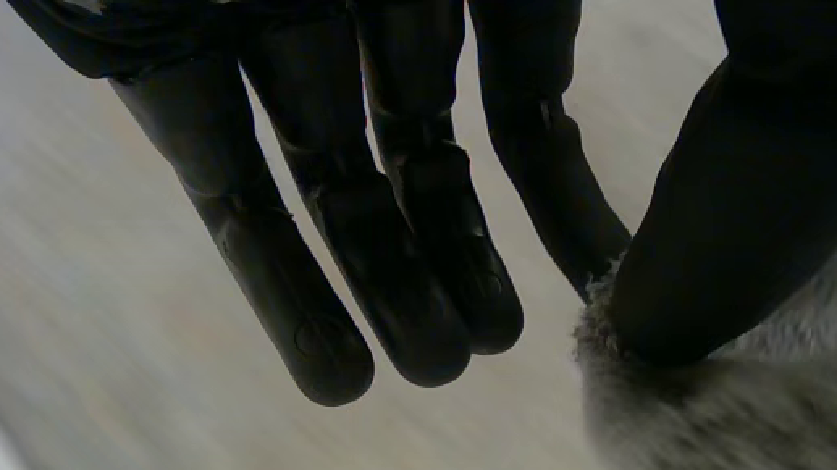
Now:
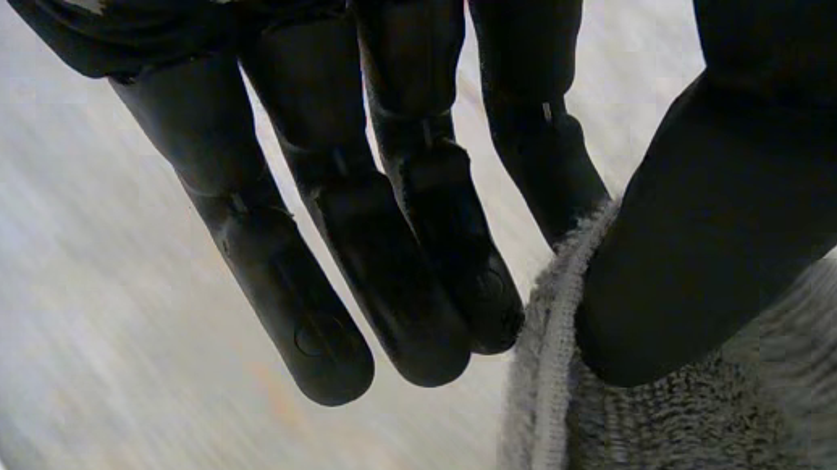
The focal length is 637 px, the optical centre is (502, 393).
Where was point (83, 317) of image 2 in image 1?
out of view
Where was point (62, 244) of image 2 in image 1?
out of view
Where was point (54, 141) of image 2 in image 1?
out of view
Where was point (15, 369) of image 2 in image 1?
out of view
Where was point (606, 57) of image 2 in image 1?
out of view
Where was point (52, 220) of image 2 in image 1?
out of view
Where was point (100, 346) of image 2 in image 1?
out of view
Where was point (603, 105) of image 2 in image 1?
out of view
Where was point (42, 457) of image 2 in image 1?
out of view
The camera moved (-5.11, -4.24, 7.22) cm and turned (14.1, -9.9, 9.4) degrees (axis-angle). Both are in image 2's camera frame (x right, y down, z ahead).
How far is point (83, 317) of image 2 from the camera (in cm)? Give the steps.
Same point in image 1: out of view, so can't triangulate
Depth ≈ 57.7 cm
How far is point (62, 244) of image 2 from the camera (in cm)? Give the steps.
Same point in image 1: out of view, so can't triangulate
Depth ≈ 59.3 cm
